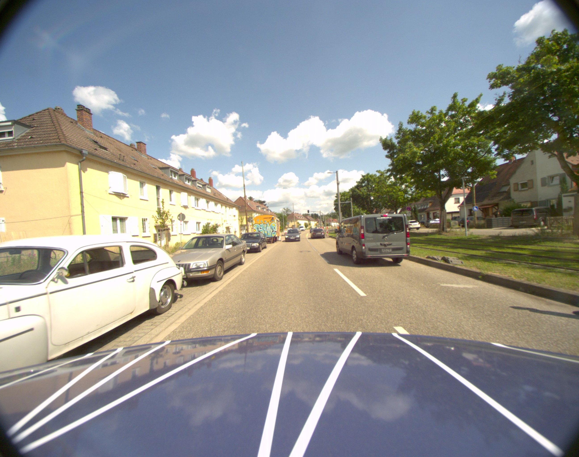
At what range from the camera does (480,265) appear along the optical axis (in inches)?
281

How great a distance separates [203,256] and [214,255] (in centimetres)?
33

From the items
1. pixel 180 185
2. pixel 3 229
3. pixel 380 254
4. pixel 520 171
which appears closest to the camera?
pixel 380 254

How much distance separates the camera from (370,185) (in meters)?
38.8

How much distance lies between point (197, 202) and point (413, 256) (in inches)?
961

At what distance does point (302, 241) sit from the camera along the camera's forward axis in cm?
2384

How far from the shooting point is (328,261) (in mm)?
10019

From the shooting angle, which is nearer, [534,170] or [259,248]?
[259,248]

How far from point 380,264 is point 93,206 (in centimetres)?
1566

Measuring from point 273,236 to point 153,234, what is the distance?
35.2 ft

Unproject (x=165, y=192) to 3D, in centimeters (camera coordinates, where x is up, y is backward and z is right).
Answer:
(348, -1845, -1132)

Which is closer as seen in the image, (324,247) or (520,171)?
(324,247)

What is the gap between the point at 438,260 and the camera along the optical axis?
7.54 metres

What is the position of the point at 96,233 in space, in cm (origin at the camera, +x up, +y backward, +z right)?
(-15, -1204, -1150)

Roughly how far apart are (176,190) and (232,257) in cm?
1628

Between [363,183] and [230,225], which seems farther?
[363,183]

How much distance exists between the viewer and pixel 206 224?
24056 millimetres

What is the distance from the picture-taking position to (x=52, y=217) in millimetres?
10770

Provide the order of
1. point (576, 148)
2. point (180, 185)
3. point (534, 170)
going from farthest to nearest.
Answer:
point (534, 170) > point (180, 185) > point (576, 148)

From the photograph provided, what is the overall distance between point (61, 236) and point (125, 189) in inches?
183

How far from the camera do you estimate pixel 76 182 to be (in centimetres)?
1109

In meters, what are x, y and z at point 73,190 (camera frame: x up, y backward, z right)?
(2.16, -10.98, -11.71)

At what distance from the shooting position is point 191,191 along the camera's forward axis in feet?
73.7
